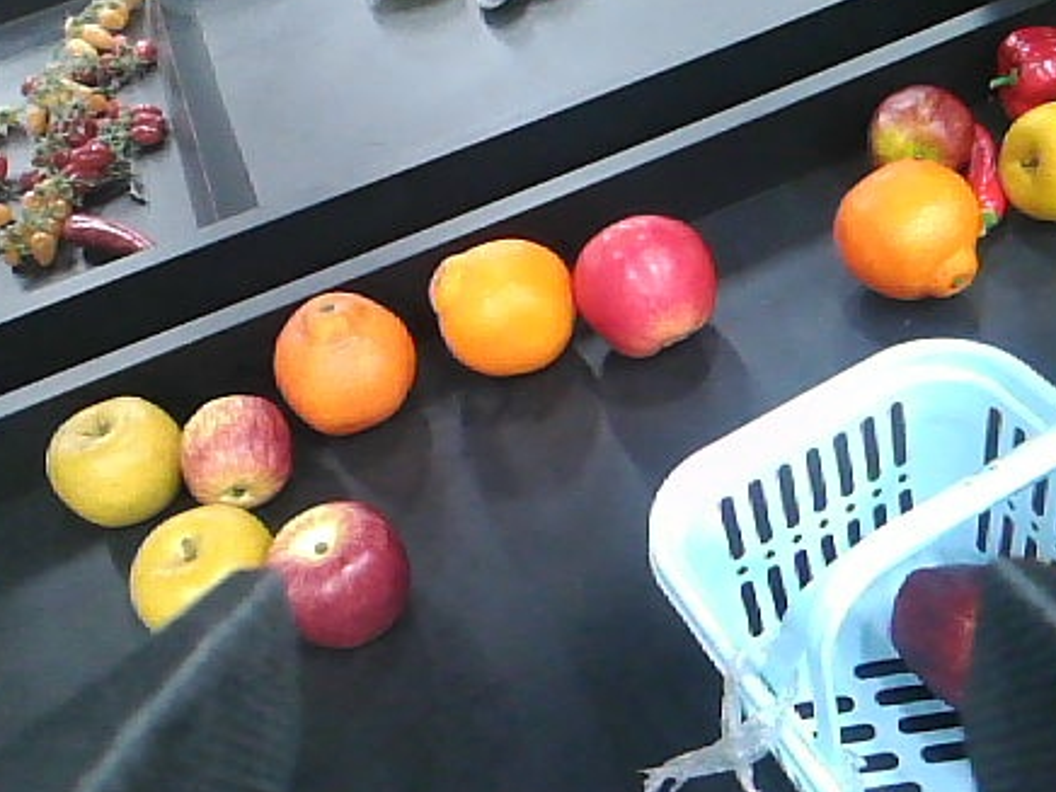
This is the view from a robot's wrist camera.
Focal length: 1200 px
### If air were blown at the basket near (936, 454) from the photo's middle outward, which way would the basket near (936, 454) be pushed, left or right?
right

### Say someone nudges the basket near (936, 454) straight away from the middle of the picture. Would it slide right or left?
right

